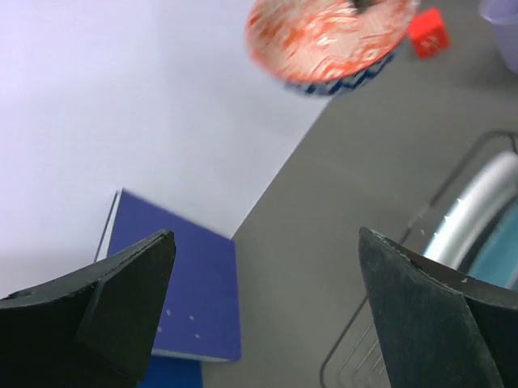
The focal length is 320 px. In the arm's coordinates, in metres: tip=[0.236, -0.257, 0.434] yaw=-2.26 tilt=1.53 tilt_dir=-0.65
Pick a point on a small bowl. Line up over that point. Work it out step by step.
Small bowl: at (324, 48)
Spot straight below the gripper: (480, 358)
Offset right in the image ≈ 0.036 m (as if seen from straight overhead; perspective puts the point's pixel left of the landing spot)
Offset up in the image ≈ 0.163 m
Image right, in the arm's axes = (cos(yaw), sin(yaw)) = (cos(-2.26), sin(-2.26)) = (-0.636, -0.772)
Image up, in the arm's axes = (-sin(yaw), cos(yaw)) = (0.772, -0.636)
Move = offset right × image right + offset up × image up = 0.036 × (-0.636, -0.772) + 0.163 × (0.772, -0.636) = (0.103, -0.131) m
New position = tip + move = (0.236, -0.257) + (0.103, -0.131) = (0.339, -0.388) m
Length of the move = √(0.103² + (-0.131)²) = 0.167 m
Lined up before moving (within 0.02 m)? 0.167 ≥ 0.02, so no
